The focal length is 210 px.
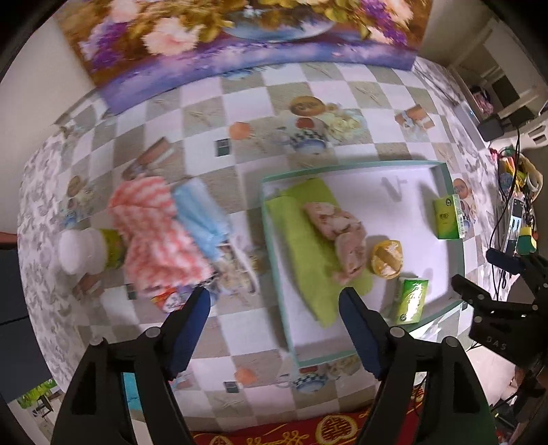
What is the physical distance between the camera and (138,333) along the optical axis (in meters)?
0.249

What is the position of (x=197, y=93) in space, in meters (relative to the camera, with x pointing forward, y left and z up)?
(0.262, 0.120, 0.225)

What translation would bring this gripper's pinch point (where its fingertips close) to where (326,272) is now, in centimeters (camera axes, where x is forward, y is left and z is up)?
(9.4, -5.9, -0.7)

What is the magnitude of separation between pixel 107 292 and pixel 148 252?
16.0 centimetres

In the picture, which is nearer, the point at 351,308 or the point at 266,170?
the point at 351,308

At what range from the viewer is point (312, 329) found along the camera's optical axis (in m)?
0.252

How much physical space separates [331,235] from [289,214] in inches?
2.10

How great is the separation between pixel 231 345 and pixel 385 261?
0.230 meters

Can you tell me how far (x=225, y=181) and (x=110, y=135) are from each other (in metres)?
0.255

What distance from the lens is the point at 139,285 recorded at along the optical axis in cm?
17.9

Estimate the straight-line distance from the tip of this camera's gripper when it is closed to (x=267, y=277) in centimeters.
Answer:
12.8

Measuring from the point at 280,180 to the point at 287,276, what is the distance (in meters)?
0.117

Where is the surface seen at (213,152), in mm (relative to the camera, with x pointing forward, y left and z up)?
(260, 80, 111)

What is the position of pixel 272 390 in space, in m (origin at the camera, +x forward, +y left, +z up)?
(0.249, 0.001, -0.229)

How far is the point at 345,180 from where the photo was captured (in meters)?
0.259

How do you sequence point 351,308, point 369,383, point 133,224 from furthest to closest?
point 369,383 → point 133,224 → point 351,308

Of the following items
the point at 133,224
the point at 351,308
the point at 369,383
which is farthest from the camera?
the point at 369,383

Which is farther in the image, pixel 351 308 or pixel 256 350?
pixel 256 350

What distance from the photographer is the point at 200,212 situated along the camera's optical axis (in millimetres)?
236

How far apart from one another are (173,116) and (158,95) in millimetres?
71

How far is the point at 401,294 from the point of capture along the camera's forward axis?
23.5 cm

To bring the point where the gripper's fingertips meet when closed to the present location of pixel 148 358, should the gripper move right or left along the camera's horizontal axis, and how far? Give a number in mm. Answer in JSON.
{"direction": "left", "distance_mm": 44}

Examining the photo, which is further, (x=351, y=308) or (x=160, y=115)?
(x=160, y=115)

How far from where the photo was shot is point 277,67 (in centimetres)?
26.6

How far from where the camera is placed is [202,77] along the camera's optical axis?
0.259 metres

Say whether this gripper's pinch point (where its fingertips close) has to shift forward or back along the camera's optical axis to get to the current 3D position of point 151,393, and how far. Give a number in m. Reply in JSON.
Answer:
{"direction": "back", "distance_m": 0.089}

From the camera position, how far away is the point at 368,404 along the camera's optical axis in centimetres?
24.6
